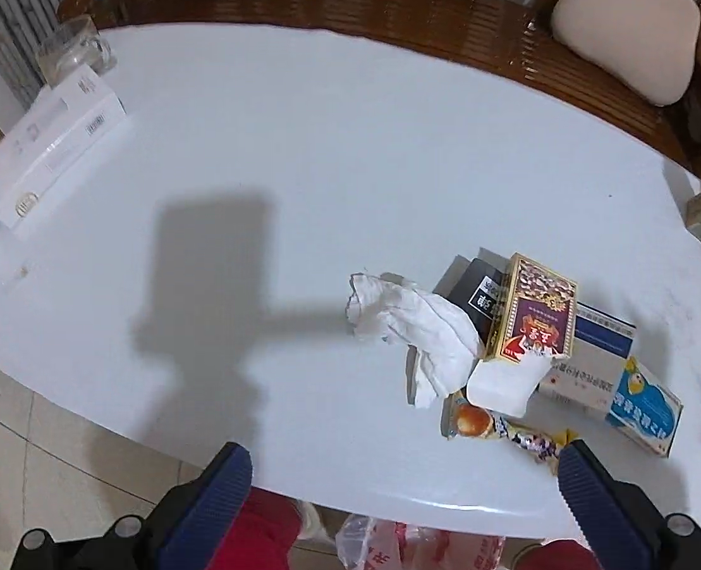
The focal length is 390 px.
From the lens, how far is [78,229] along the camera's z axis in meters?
0.314

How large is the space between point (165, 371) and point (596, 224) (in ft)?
1.371

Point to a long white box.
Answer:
(54, 148)

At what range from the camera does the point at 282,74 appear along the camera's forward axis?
38.1cm

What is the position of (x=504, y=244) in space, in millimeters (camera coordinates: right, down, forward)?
(133, -38, 319)

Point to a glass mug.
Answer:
[73, 47]

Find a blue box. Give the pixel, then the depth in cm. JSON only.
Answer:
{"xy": [645, 414], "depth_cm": 24.7}

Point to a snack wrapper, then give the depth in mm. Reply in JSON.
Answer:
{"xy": [502, 426], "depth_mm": 240}

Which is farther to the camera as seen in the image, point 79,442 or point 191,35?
point 79,442

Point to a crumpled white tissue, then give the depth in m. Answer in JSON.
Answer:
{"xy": [414, 322], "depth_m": 0.254}

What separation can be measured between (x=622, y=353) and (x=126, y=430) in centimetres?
40.3

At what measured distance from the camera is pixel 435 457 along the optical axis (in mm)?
259

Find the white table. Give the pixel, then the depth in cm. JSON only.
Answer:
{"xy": [294, 176], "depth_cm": 33.4}

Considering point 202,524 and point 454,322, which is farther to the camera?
point 454,322

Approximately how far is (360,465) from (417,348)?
3.74 inches

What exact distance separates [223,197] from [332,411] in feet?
0.670

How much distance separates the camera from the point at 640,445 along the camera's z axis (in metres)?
0.254

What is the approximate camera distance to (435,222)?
1.061ft

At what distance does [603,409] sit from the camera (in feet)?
0.754

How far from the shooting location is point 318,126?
1.165ft

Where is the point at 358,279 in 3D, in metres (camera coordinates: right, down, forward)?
(0.006, -0.004, 0.297)

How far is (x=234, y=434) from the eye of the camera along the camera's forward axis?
262 mm

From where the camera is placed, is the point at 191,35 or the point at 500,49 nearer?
the point at 191,35
